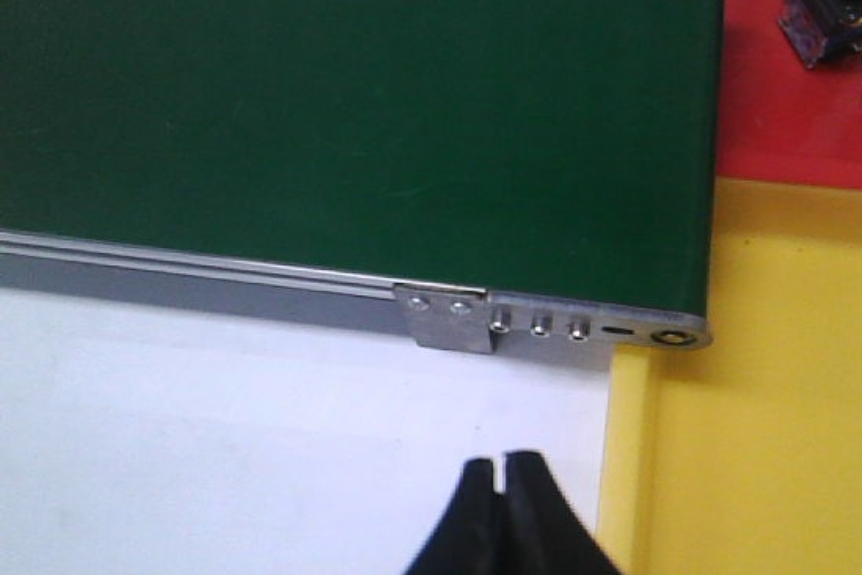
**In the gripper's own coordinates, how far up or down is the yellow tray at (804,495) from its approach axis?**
10.7 centimeters down.

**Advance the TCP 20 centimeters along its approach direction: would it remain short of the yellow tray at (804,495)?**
No.

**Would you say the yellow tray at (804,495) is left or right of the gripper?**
Right.

